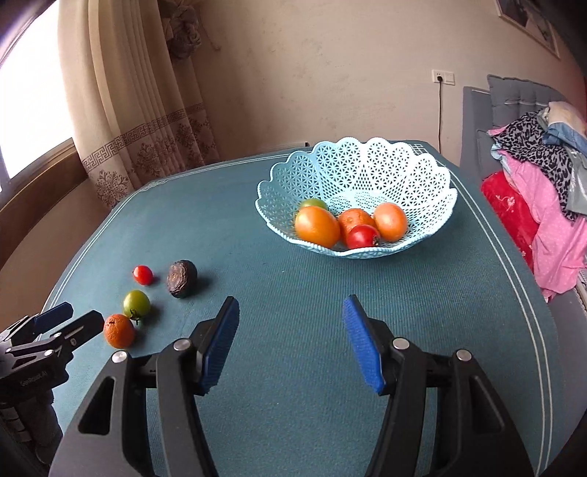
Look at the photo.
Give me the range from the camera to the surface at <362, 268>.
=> From where the picture was taken, the surface at <362, 268> is about 8.3 inches away.
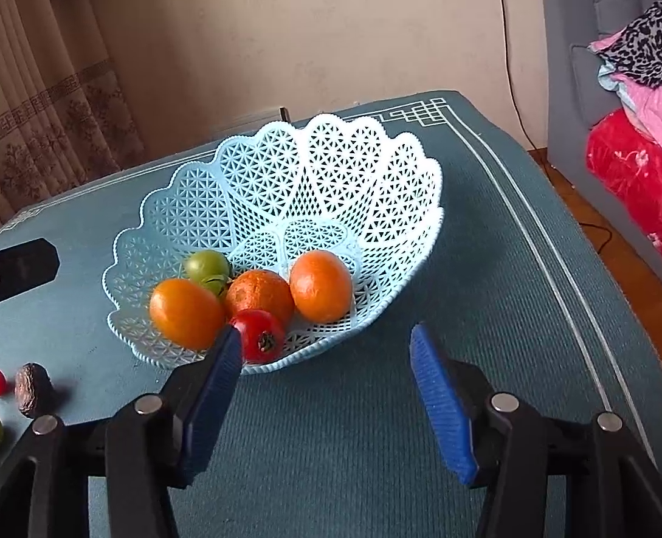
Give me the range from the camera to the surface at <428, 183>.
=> From where the picture was taken, the surface at <428, 183> is about 8.2 inches away.
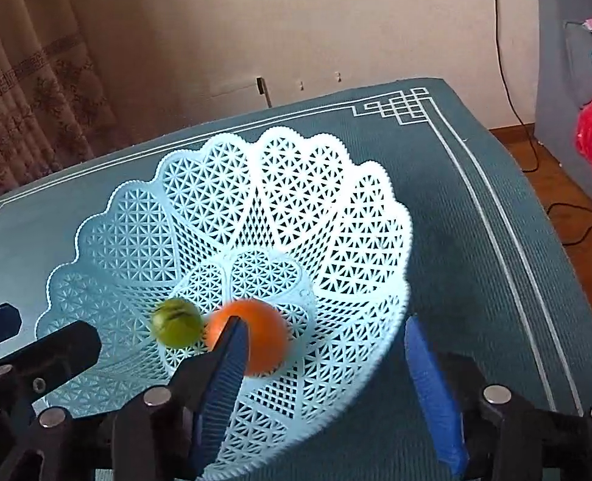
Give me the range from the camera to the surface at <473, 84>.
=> From where the picture was taken, the surface at <473, 84> is about 50.7 inches away.
